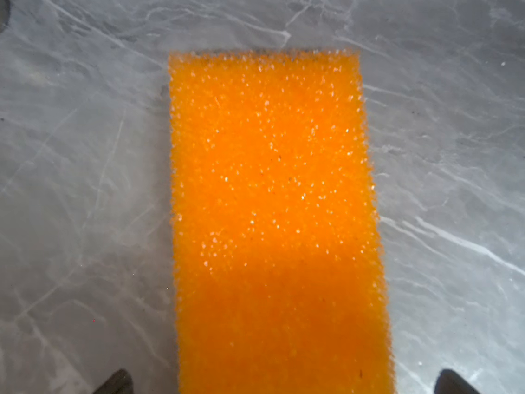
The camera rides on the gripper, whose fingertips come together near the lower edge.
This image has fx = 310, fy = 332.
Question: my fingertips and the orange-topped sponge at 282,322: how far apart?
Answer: approximately 1.9 cm

